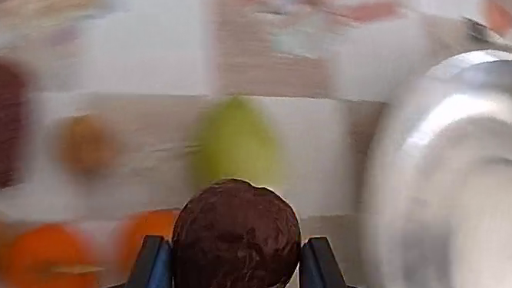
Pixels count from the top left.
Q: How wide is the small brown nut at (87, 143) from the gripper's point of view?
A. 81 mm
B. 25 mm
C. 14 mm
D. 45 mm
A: B
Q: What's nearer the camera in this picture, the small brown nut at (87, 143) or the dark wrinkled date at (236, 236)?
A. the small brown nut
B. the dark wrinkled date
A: B
